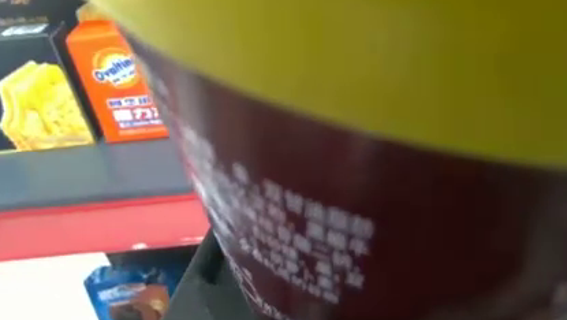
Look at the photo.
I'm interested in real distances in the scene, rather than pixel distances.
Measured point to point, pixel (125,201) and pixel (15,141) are 0.133 meters apart.
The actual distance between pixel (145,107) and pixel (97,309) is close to 0.431 meters.
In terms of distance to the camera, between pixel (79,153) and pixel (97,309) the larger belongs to pixel (97,309).
